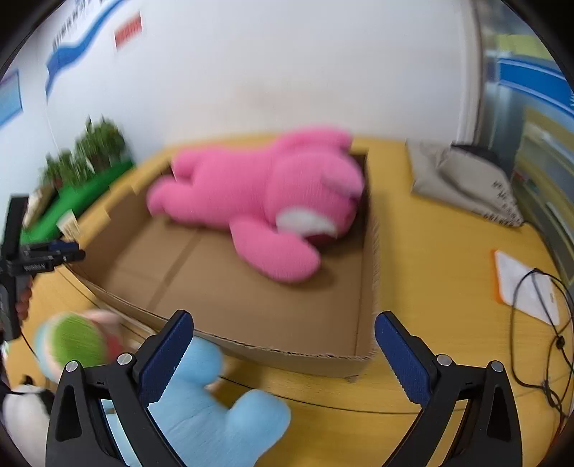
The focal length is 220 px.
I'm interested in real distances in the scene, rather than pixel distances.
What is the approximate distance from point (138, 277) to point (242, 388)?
0.848 ft

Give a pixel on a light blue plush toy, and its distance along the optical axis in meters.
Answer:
(201,413), 0.120 meters

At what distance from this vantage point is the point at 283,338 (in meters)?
0.224

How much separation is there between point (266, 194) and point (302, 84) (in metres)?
0.579

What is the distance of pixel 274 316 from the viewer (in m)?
0.246

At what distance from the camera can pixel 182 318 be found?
0.093 metres

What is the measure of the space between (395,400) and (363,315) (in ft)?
0.319

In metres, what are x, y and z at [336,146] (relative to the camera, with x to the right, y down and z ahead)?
(0.075, -0.148, 0.291)

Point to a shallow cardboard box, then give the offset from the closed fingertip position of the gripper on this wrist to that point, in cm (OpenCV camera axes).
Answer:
(251, 302), offset (-4.1, 2.9, 13.4)

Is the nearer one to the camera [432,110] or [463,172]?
[463,172]

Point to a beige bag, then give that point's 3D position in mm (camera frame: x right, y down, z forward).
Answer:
(463, 183), at (375, -135, 336)

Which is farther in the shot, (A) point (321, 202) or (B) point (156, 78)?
(B) point (156, 78)

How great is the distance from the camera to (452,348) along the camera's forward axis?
0.175 metres

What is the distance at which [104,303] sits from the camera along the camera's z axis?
0.271 metres

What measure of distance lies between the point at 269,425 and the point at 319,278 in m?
0.187

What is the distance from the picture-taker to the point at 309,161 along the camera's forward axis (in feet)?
0.846

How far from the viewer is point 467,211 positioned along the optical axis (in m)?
0.333

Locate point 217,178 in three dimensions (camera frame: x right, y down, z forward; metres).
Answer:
(-0.104, -0.108, 0.318)

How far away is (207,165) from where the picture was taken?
1.129 feet

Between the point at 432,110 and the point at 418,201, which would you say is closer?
the point at 418,201

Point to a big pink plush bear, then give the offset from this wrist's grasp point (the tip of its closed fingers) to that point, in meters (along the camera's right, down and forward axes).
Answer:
[262, 205], offset (-0.030, -0.092, 0.153)
